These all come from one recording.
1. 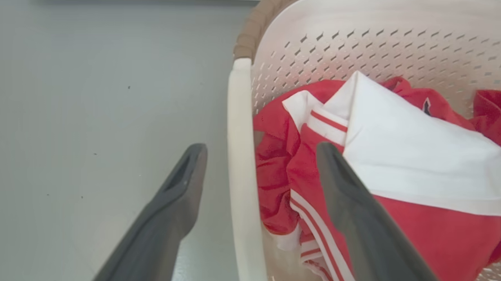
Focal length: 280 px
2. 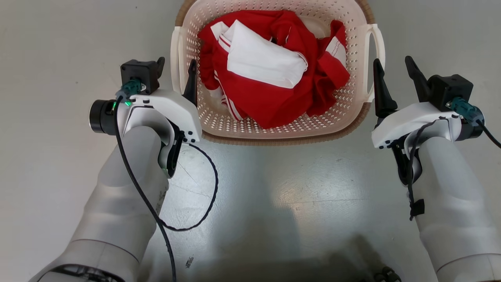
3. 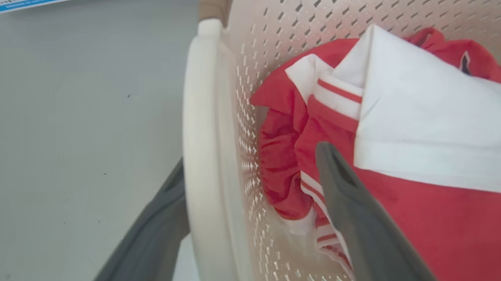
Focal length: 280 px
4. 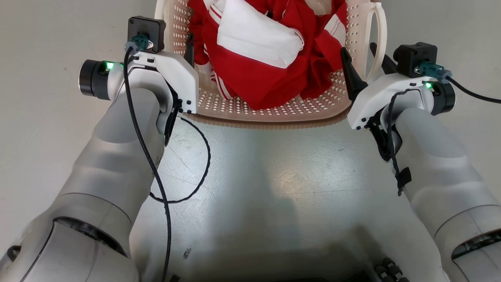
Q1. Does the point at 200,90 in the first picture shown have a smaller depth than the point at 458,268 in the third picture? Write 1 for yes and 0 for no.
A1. 0

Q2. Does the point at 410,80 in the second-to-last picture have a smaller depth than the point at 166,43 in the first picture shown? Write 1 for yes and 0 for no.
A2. 1

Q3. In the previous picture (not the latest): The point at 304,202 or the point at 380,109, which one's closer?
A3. point at 380,109

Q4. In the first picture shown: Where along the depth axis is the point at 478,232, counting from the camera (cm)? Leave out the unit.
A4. 17.7

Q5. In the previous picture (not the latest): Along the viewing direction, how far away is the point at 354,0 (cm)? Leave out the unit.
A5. 15.5

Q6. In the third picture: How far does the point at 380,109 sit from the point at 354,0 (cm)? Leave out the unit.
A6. 6.8

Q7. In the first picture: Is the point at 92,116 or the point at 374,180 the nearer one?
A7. point at 374,180

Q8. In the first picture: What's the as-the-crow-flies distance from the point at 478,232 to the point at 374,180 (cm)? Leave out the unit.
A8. 7.7

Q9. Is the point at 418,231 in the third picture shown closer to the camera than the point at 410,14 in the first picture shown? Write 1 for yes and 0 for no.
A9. 1

